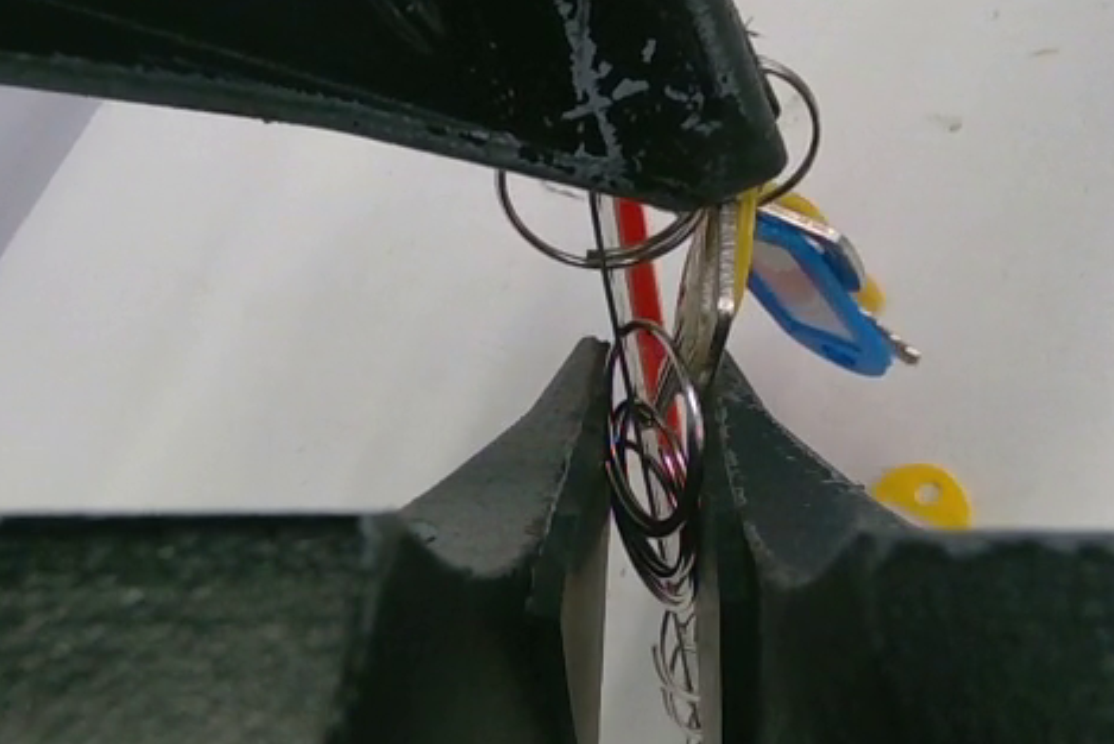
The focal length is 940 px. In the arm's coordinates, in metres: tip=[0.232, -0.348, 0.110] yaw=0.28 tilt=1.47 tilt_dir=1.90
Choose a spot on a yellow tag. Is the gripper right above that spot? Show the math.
Yellow tag: at (920, 490)
Going straight down, the gripper lands at: (852, 511)
Gap right in the picture ≈ 0.015 m
Gap up in the picture ≈ 0.002 m
Picture right, in the arm's axes = (cos(yaw), sin(yaw)) = (cos(0.28), sin(0.28)) = (0.961, 0.276)
Picture up, in the arm's axes = (-sin(yaw), cos(yaw)) = (-0.276, 0.961)
Move = gap right × picture right + gap up × picture up = 0.015 × (0.961, 0.276) + 0.002 × (-0.276, 0.961) = (0.014, 0.006) m
Goal = tip + move = (0.232, -0.348) + (0.014, 0.006) = (0.246, -0.342) m
Distance to move = √(0.014² + 0.006²) = 0.015 m
Lined up (within 0.02 m)? 0.015 < 0.02, so yes
